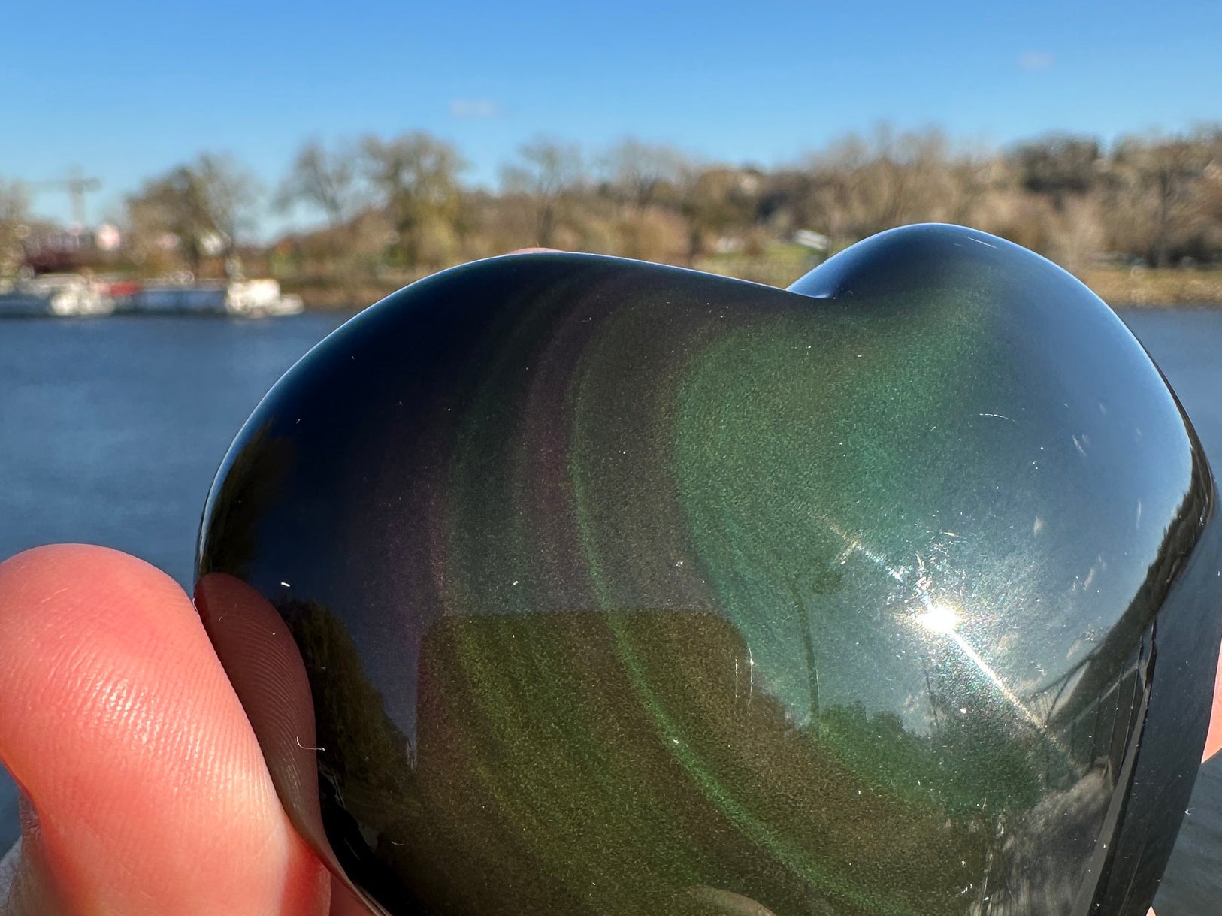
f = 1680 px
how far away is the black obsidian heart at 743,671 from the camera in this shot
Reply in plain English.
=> I'd say 13.9 cm.
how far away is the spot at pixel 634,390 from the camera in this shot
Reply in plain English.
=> I'd say 14.5 cm.
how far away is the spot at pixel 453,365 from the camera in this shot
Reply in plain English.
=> I'd say 14.4 cm.
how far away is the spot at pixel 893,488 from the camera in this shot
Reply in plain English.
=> I'd say 14.3 cm.
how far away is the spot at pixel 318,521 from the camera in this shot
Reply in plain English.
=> I'd say 13.9 cm.
